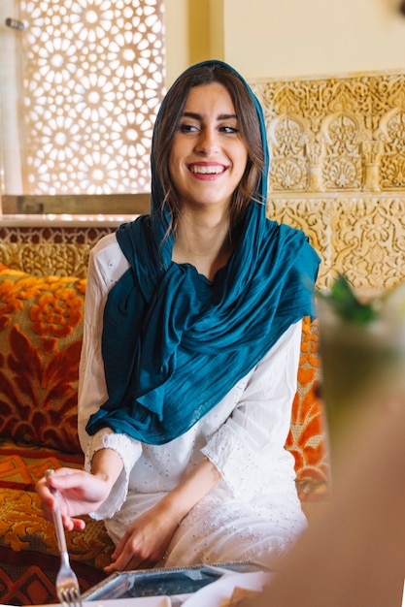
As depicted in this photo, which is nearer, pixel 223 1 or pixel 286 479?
pixel 286 479

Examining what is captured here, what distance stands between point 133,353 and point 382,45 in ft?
4.47

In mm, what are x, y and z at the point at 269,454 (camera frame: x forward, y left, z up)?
(1452, -133, -300)

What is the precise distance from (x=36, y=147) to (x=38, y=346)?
113 cm

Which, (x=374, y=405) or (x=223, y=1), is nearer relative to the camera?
(x=374, y=405)

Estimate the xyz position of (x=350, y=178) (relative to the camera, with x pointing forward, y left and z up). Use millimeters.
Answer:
(2330, -471, 398)

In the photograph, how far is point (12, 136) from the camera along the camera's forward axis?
2.98m

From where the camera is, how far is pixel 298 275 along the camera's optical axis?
153 centimetres

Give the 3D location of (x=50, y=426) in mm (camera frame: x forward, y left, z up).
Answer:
(2137, 443, -359)

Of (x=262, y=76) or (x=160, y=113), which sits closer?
(x=160, y=113)

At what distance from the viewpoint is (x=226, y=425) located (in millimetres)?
1446

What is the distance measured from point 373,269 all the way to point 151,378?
1.14 metres

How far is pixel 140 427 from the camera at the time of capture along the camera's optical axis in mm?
1406

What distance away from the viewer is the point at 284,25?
2271mm

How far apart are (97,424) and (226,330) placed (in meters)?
0.32

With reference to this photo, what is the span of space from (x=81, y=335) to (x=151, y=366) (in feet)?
2.47

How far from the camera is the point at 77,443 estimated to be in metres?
2.09

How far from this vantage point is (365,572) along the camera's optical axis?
45cm

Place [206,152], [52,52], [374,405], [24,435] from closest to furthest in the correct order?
[374,405] < [206,152] < [24,435] < [52,52]

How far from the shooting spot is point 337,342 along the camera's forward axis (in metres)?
0.47

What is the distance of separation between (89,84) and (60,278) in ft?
3.09

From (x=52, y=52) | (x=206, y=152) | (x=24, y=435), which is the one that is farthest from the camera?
(x=52, y=52)

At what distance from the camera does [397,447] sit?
435 mm
